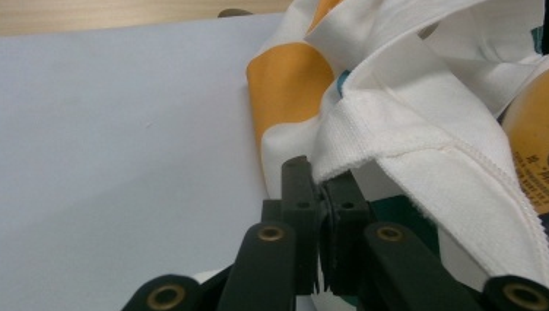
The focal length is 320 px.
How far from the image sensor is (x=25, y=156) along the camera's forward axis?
0.542ft

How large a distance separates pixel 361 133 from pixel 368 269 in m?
0.04

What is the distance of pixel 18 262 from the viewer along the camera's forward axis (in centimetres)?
13.9

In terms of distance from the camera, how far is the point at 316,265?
81 millimetres

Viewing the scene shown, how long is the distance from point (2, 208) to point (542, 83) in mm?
231

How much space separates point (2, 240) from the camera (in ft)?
0.47

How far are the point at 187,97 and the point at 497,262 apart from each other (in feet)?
0.64

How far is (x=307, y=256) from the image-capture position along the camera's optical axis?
8.0cm

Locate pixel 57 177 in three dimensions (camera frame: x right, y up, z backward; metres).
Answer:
(-0.111, -0.011, -0.164)

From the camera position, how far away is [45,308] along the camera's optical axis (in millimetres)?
132

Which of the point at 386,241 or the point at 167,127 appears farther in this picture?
the point at 167,127

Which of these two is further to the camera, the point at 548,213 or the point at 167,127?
the point at 167,127

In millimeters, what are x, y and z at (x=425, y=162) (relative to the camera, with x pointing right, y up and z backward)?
(42, -2, -86)

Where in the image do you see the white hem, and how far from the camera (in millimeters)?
[381, 145], 89 millimeters

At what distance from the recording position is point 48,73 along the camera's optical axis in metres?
0.20

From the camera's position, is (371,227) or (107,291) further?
(107,291)

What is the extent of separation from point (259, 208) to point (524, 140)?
12.9cm

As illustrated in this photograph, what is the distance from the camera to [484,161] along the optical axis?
8.4 cm
